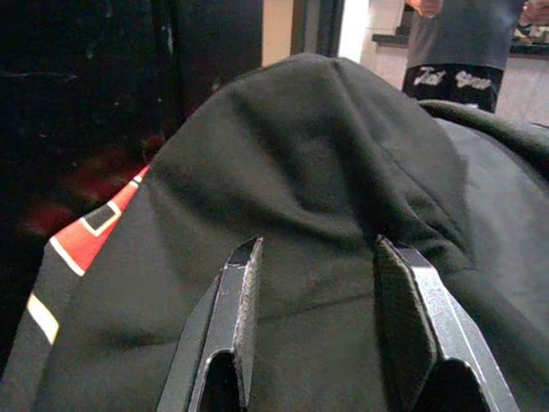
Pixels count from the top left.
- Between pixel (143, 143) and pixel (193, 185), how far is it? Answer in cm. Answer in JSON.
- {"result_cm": 8.3}
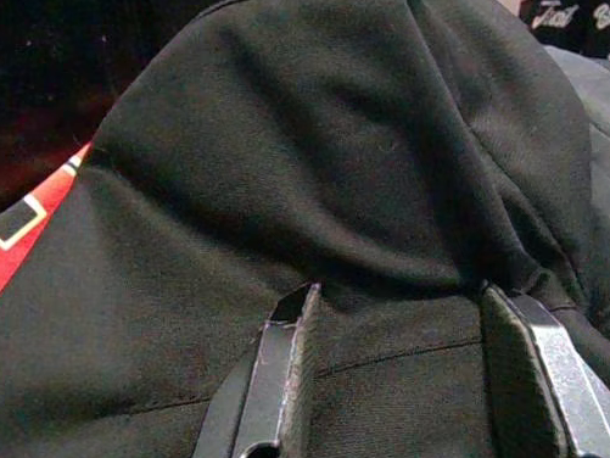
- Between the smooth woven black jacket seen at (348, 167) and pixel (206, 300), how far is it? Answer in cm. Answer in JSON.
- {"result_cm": 4.1}
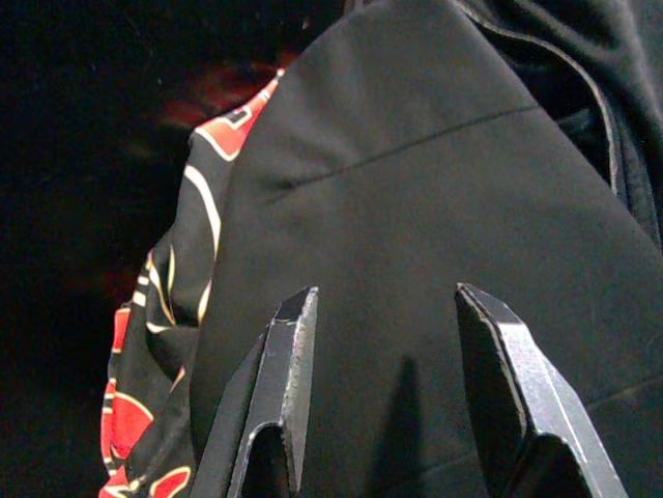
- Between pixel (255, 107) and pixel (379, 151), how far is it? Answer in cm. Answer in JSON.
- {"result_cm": 8.5}
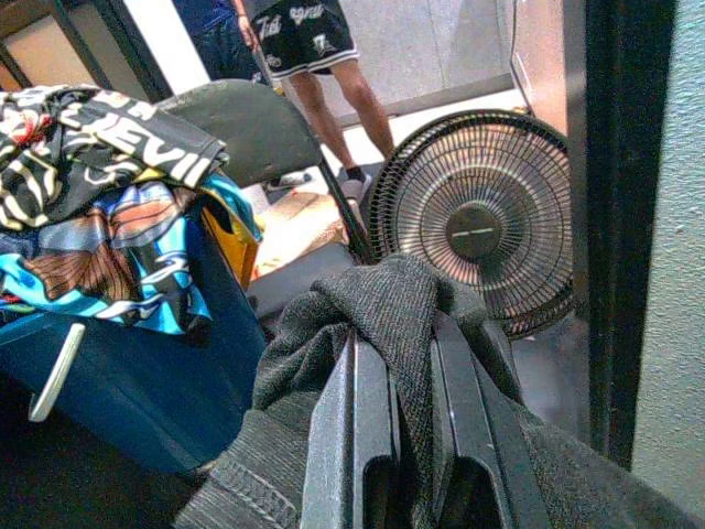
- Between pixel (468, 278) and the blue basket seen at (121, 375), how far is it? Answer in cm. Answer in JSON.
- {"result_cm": 46.5}
